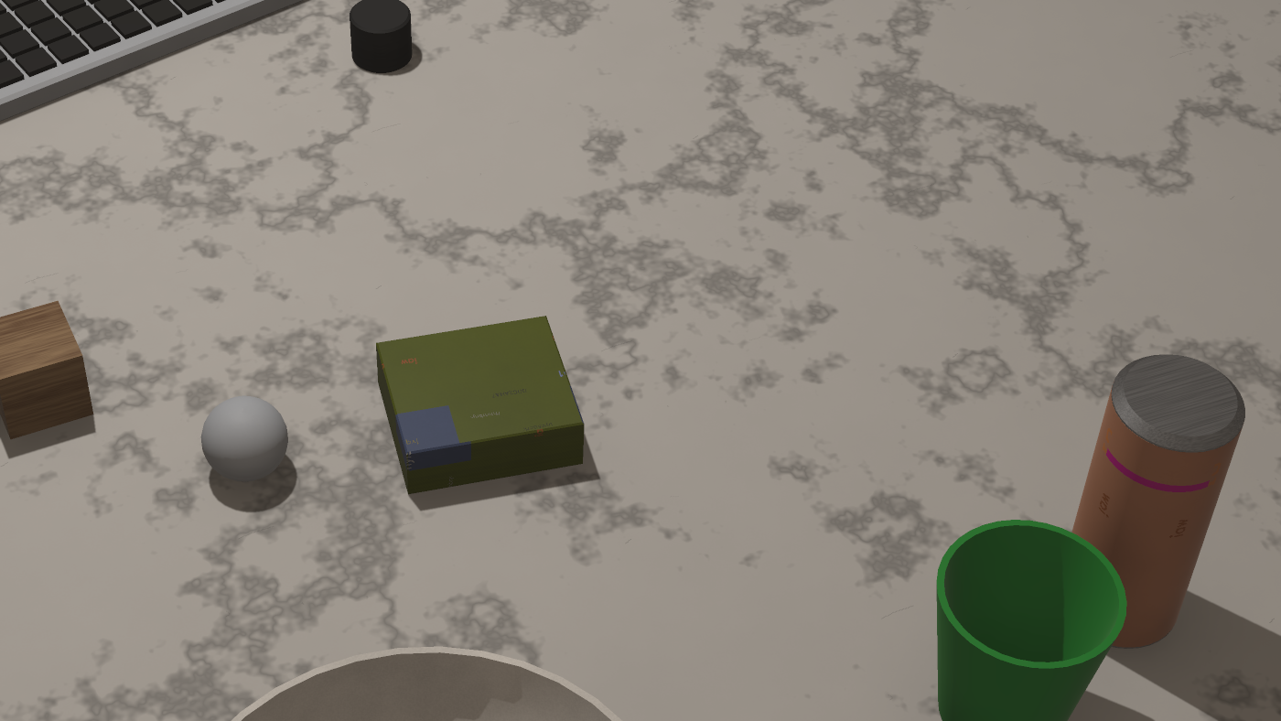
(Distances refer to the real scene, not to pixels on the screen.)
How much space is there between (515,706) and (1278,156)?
567 millimetres

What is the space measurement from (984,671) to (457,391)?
28.2 cm

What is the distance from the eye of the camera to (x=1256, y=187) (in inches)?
47.13

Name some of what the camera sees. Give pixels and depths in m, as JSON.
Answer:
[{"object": "ball", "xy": [244, 438], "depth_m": 0.995}, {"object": "box", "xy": [479, 404], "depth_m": 1.022}]

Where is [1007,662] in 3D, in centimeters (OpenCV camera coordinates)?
(14.1, 11.6, 87.1)

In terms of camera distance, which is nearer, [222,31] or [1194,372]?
[1194,372]

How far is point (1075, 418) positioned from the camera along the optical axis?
42.19 inches

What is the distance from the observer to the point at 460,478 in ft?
3.349

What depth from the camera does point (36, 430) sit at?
1.036 m

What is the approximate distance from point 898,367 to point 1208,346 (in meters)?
0.156

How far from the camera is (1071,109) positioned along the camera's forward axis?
1.237 metres

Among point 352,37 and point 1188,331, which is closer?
point 1188,331

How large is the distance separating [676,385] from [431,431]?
0.427 feet

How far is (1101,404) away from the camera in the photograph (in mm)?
1079

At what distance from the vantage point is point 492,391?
102.9 centimetres

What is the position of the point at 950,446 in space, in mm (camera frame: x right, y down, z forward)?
(145, 40, 1056)

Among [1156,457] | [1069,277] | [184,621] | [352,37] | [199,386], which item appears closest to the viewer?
[1156,457]

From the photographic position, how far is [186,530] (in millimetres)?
1000
